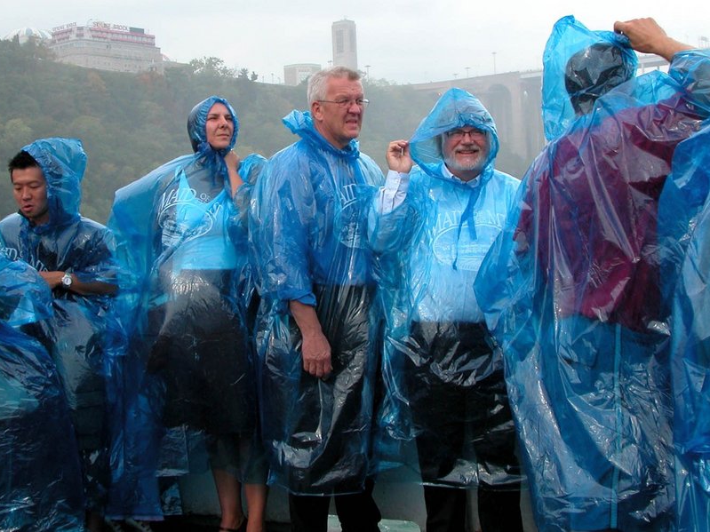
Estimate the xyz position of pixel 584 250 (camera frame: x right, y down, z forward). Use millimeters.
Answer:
(520, -36, 1971)

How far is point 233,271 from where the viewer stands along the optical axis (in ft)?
9.67

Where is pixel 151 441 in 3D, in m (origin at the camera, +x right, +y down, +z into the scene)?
(-0.73, 0.63, 2.99)

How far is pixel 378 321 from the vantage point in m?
2.68

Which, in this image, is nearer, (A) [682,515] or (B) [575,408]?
(A) [682,515]

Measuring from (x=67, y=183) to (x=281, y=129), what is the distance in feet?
7.60

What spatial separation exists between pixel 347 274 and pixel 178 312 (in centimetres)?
62

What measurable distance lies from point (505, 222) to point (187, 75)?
24.3 ft

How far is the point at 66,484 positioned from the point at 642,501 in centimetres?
172

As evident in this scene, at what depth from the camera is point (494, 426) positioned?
2.43 metres

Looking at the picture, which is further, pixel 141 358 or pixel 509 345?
pixel 141 358

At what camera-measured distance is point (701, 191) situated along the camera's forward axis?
5.85ft

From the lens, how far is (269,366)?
2683 mm

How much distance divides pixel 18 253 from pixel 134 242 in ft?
1.44

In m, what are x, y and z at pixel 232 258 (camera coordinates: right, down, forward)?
(-0.43, -0.03, 2.96)

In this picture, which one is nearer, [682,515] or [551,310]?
[682,515]

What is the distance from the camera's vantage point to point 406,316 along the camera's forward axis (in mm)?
2587

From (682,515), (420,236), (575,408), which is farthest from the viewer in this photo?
(420,236)

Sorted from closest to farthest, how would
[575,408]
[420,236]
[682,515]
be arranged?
1. [682,515]
2. [575,408]
3. [420,236]

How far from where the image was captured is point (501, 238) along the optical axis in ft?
7.52

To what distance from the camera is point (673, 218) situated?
6.06ft

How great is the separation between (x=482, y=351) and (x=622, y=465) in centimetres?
65

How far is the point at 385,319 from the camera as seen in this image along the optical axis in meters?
2.68
